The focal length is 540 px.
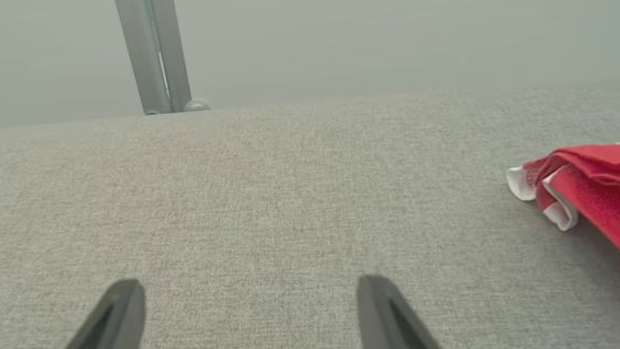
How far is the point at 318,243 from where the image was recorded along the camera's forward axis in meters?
0.259

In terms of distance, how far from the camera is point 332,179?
30.9 cm

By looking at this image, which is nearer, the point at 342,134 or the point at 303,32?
the point at 342,134

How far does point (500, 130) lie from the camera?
0.359 metres

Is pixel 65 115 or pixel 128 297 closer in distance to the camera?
pixel 128 297

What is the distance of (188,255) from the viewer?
25.2 cm

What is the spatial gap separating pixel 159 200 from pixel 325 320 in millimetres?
129

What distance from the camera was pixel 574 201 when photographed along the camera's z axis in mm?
236

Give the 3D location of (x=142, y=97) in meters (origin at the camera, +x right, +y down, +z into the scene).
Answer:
(-0.234, -0.107, 0.750)

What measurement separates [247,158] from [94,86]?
0.485 metres

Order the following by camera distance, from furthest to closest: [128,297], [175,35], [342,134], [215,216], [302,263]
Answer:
[175,35] → [342,134] → [215,216] → [302,263] → [128,297]

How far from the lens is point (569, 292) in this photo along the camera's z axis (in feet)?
0.753

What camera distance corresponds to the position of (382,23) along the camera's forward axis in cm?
72.6

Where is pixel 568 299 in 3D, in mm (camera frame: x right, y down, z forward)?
(102, 50, 226)

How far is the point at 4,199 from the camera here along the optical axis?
0.308 meters

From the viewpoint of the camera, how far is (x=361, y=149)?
13.54 inches

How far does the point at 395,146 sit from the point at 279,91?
0.441 m

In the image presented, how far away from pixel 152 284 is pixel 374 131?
188 mm

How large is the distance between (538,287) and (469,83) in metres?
0.570

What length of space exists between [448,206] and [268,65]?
507 millimetres

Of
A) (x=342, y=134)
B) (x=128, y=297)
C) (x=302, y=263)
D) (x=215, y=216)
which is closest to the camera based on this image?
(x=128, y=297)

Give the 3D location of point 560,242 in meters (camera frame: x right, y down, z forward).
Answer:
(0.110, 0.031, 0.257)
